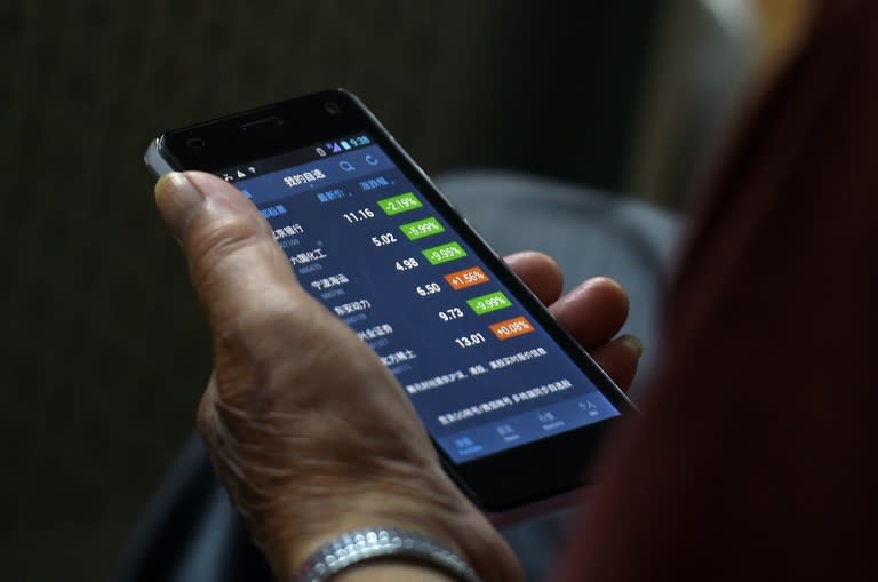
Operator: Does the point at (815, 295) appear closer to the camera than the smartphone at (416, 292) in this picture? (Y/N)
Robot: Y
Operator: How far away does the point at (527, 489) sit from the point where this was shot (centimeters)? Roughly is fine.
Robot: approximately 47 centimeters
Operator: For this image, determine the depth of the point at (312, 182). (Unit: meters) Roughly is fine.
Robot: approximately 0.52 meters
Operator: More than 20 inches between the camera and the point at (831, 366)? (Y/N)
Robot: N
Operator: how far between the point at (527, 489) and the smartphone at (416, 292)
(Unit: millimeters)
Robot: approximately 63 millimeters
